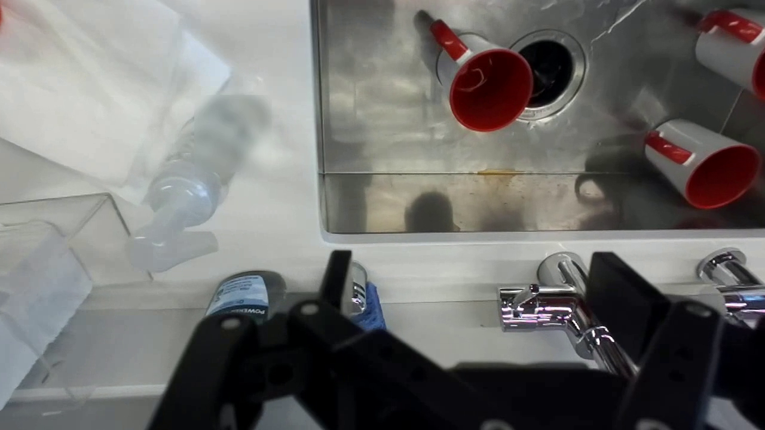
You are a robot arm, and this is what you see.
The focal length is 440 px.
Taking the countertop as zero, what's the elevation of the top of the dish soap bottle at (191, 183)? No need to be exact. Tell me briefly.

It reaches 18 centimetres.

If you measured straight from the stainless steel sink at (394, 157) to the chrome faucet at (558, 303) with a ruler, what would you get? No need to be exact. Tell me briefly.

It comes to 29 centimetres.

